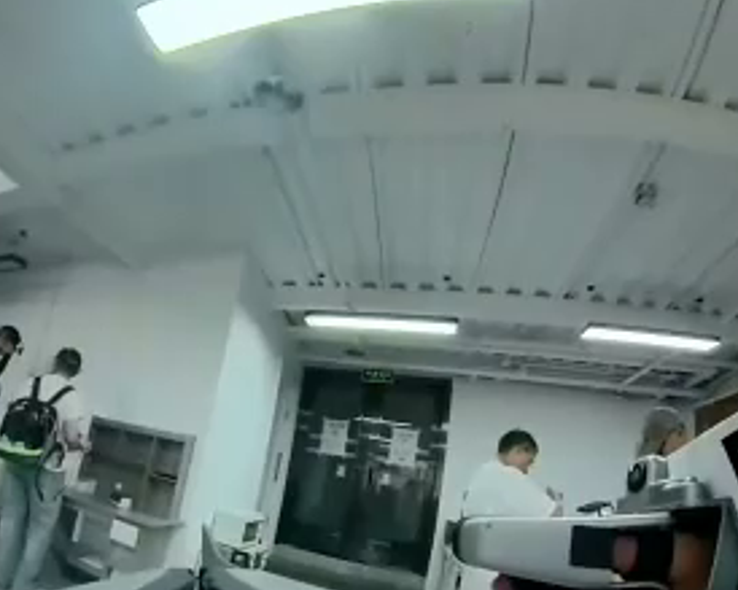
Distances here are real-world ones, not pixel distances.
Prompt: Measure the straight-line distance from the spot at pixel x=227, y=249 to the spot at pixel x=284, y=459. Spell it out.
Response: Three hundred twenty-one centimetres.

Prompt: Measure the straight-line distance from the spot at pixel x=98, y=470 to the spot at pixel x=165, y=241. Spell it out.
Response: Two hundred ten centimetres.

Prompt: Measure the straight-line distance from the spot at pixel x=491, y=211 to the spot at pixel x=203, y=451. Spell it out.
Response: Two hundred sixty-one centimetres.

